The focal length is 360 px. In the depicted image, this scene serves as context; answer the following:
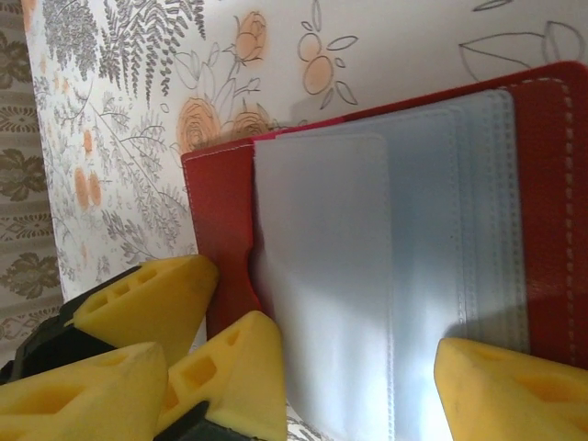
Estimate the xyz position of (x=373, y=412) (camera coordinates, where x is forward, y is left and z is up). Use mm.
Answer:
(110, -24, -60)

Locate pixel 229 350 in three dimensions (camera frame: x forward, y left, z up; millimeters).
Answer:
(109, 20, -40)

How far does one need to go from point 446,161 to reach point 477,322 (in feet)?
0.130

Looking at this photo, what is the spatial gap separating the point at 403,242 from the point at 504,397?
4.0 cm

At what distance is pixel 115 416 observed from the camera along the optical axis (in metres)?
0.069

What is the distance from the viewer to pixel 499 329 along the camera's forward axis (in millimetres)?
83

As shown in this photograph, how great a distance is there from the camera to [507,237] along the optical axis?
0.079 m

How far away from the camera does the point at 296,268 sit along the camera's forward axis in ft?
0.395

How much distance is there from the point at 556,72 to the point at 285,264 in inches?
3.53

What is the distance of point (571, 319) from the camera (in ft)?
0.245

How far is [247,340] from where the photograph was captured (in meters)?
0.111

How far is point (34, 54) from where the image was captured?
14.83 inches

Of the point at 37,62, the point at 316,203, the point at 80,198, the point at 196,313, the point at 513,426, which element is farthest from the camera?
the point at 37,62

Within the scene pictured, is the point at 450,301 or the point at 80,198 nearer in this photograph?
the point at 450,301

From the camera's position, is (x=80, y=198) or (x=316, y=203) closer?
(x=316, y=203)

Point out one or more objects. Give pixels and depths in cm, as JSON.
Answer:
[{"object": "pale pockets", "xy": [367, 277], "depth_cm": 10.1}]

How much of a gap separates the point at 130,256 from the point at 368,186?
0.223 metres

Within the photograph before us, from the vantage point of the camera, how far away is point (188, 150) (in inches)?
7.14
